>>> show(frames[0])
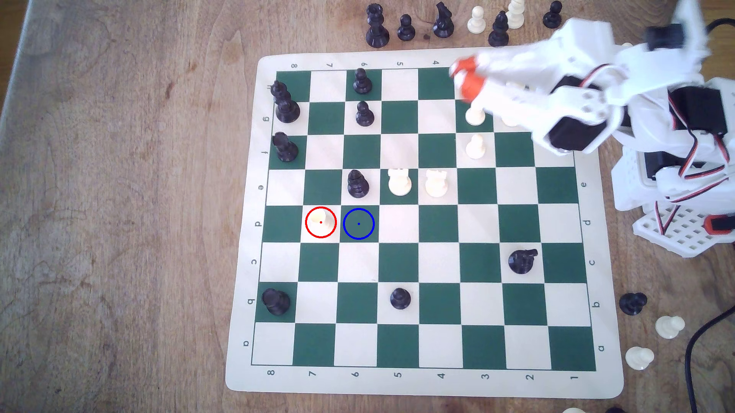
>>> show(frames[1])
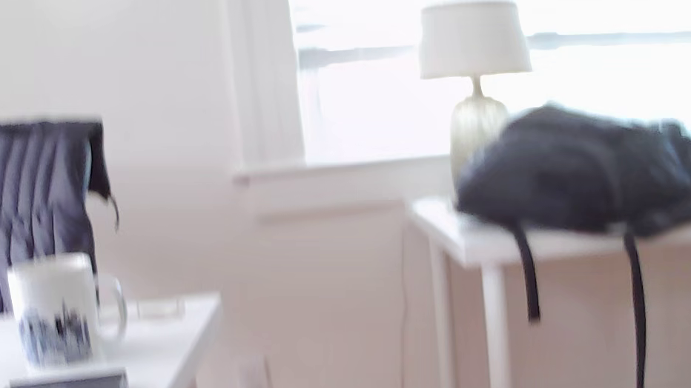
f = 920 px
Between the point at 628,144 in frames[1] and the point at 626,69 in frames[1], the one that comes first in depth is the point at 628,144 in frames[1].
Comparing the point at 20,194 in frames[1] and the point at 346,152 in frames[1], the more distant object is the point at 346,152 in frames[1].
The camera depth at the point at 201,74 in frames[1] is 1.8 meters.
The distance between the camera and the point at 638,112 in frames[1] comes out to 1.9 meters.
